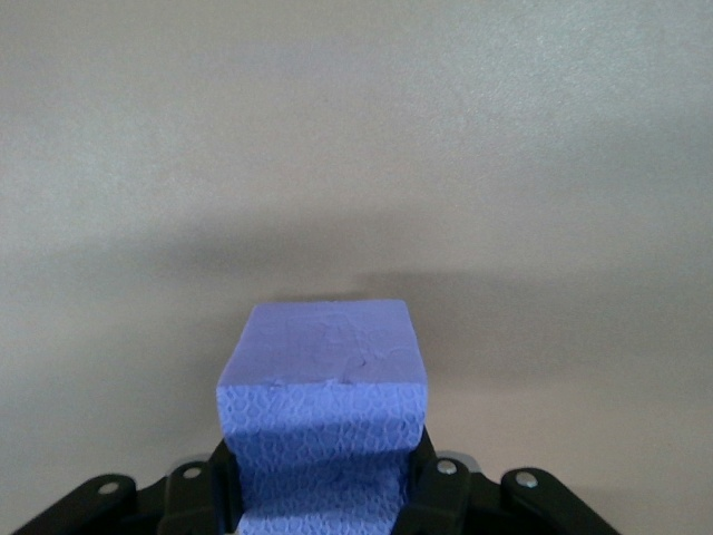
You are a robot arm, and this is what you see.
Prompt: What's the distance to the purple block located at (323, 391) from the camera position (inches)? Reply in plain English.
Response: In camera coordinates, the purple block located at (323, 391) has a depth of 4.6 in.

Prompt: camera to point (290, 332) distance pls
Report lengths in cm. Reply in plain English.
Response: Seen from the camera, point (290, 332) lies at a depth of 14.5 cm.

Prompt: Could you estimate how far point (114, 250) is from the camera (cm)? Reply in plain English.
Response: Point (114, 250) is at a depth of 22.6 cm.

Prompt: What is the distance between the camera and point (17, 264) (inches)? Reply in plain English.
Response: From the lens, point (17, 264) is about 9.1 in away.

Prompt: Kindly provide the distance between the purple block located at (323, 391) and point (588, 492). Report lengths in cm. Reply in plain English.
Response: The distance from the purple block located at (323, 391) to point (588, 492) is 21.4 cm.

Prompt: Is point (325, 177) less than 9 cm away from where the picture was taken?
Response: No.

